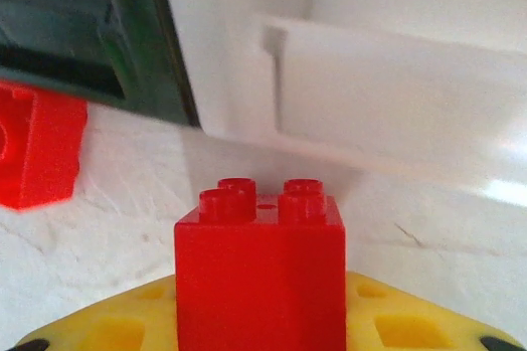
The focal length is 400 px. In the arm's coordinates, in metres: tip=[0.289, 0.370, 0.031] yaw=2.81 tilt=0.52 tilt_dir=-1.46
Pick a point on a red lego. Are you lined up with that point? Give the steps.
Red lego: at (260, 260)
Going straight down, the gripper lands at: (261, 296)
Error right in the picture ≈ 0.006 m
Error up in the picture ≈ 0.015 m
Picture right, in the arm's axes = (cos(yaw), sin(yaw)) = (cos(2.81), sin(2.81)) = (-0.946, 0.326)
Picture up, in the arm's axes = (-sin(yaw), cos(yaw)) = (-0.326, -0.946)
Move = error right * picture right + error up * picture up = 0.006 * (-0.946, 0.326) + 0.015 * (-0.326, -0.946) = (-0.011, -0.012) m
New position = tip + move = (0.289, 0.370) + (-0.011, -0.012) = (0.278, 0.358) m
Distance to move = sqrt((-0.011)^2 + (-0.012)^2) = 0.016 m
Lined up (within 0.02 m)? 0.016 < 0.02, so yes
